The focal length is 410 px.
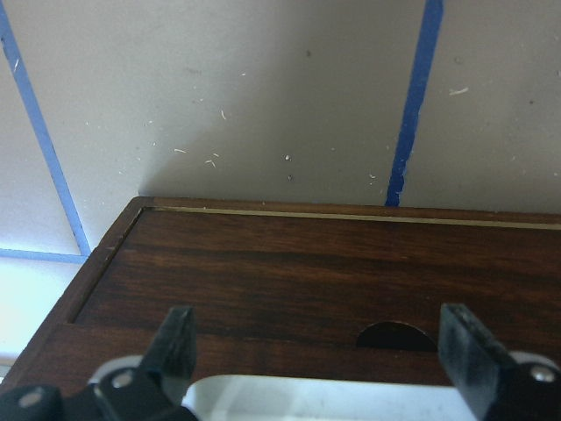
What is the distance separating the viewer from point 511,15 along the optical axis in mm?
203

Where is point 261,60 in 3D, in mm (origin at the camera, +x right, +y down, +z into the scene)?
(-14, -84, 229)

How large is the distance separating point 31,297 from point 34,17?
263 millimetres

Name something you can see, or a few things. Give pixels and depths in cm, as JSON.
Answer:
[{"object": "handle", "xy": [307, 396], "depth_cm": 19.9}]

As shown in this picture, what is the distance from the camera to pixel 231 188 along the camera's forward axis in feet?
0.929

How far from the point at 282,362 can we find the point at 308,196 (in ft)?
0.420

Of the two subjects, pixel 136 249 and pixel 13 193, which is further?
pixel 13 193

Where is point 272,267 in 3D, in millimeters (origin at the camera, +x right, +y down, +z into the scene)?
(-9, 33, 238)

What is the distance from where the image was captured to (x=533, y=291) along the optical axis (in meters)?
0.223

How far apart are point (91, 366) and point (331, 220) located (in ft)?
0.523

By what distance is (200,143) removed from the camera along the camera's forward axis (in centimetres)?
26.5

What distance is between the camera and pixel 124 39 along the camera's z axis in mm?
231

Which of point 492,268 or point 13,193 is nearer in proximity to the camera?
point 492,268

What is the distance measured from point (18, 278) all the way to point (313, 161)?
0.965 feet

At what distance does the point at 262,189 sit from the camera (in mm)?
281

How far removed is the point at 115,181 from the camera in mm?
291

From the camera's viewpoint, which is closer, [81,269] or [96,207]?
[81,269]

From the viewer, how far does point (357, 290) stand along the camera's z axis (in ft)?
0.732
